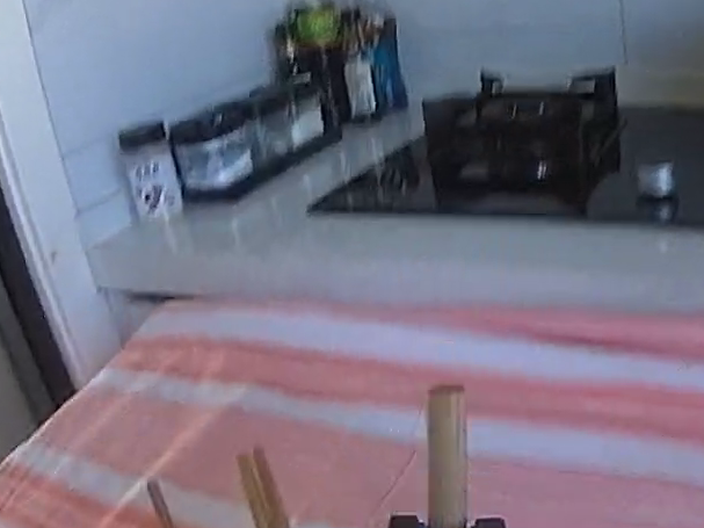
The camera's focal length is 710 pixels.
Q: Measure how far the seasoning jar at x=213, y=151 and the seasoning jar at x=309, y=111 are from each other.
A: 19.7 cm
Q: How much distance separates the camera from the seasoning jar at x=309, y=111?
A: 90.6 cm
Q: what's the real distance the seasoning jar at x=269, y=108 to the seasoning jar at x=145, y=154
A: 18.9 cm
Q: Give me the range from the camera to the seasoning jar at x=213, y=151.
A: 75.3 cm
